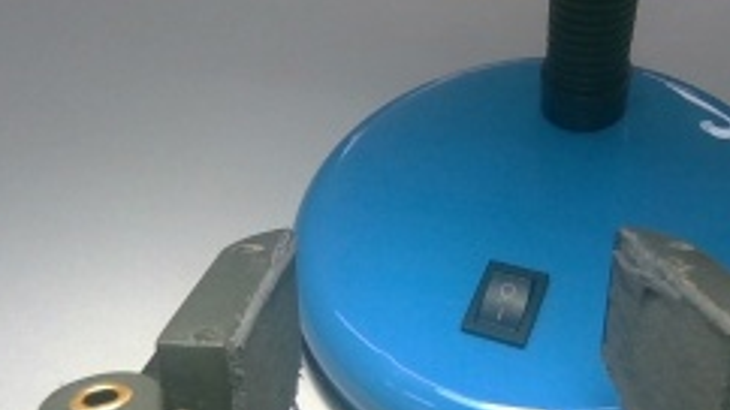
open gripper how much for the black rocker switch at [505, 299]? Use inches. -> The width across the black rocker switch at [505, 299] works out to 0.6 in.
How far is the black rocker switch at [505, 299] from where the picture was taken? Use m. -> From where the picture was taken, the black rocker switch at [505, 299] is about 0.153 m away.
